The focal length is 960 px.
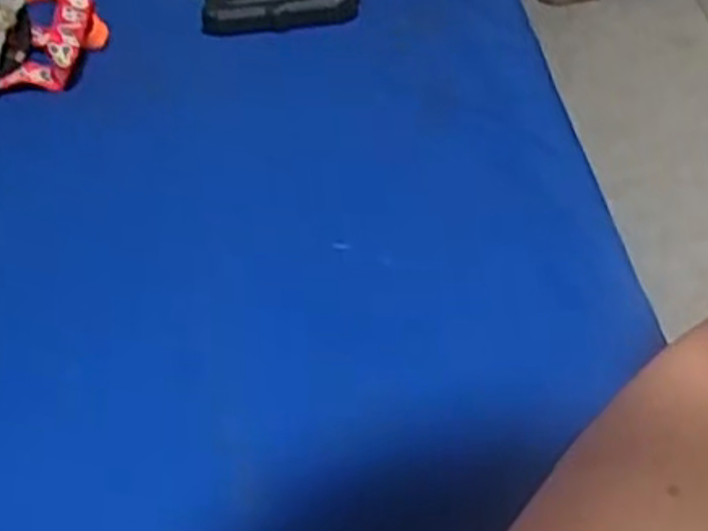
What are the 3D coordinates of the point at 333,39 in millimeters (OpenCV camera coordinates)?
(-14, -159, 681)

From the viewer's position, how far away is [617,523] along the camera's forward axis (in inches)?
11.92

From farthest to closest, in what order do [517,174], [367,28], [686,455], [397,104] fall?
1. [367,28]
2. [397,104]
3. [517,174]
4. [686,455]

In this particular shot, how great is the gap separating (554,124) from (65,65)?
0.322 meters

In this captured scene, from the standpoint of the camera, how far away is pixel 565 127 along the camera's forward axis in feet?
1.871

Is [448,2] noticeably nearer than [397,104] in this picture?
No

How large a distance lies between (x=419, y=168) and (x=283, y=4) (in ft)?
0.628

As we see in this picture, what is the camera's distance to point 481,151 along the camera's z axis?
0.568m

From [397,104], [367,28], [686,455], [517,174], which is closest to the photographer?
[686,455]

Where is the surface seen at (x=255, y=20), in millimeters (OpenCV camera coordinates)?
(-69, -173, 683)

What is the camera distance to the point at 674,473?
310 mm

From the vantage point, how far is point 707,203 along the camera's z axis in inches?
65.44

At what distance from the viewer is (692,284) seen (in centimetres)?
152.8

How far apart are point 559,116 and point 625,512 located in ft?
1.059

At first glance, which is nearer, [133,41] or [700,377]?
[700,377]

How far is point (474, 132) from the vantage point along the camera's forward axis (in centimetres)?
58.6

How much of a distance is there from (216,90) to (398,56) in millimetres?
124

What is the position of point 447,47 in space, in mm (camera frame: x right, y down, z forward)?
(63, -146, 644)

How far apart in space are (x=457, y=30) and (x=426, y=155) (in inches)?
5.23

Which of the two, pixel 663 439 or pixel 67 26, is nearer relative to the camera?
pixel 663 439

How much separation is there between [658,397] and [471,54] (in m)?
0.352

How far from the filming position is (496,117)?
59.0 centimetres

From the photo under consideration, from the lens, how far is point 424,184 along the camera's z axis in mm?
561
